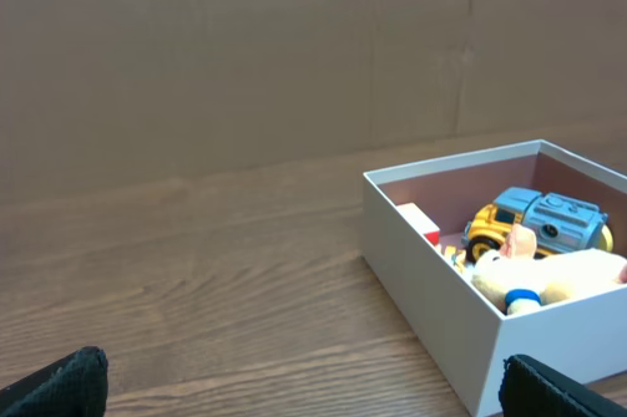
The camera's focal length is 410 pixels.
Distance of the plush animal from the gripper fingertips? Tell me briefly.

257 mm, roughly.

Test item: indicate whether the blue-and-yellow toy truck is located left or right of the gripper. Tell me briefly.

Going by the photo, right.

How far in the gripper's pointing direction does the blue-and-yellow toy truck lie beyond the fingertips? Answer in a sentence.

That'd be 219 mm.

